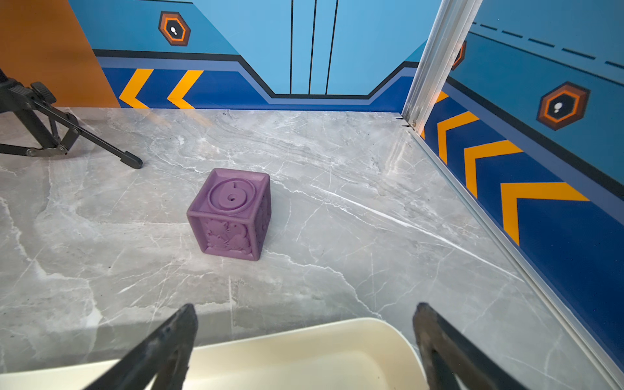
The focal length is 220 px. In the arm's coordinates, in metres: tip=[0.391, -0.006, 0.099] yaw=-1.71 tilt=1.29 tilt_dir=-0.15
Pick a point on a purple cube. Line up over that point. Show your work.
Purple cube: at (228, 214)
Where the gripper would land: (299, 360)
Offset right in the image ≈ -0.061 m
Offset up in the image ≈ 0.079 m
Image right, in the arm's axes = (cos(yaw), sin(yaw)) = (cos(-1.71), sin(-1.71)) = (-0.139, -0.990)
Image up, in the arm's axes = (-sin(yaw), cos(yaw)) = (0.990, -0.139)
Move = offset right · image right + offset up · image up = -0.061 · (-0.139, -0.990) + 0.079 · (0.990, -0.139) = (0.087, 0.049) m
Goal = tip + move = (0.391, -0.006) + (0.087, 0.049) = (0.478, 0.043) m
Distance to move = √(0.087² + 0.049²) = 0.100 m
Lined up already (within 0.02 m)? 0.100 ≥ 0.02, so no
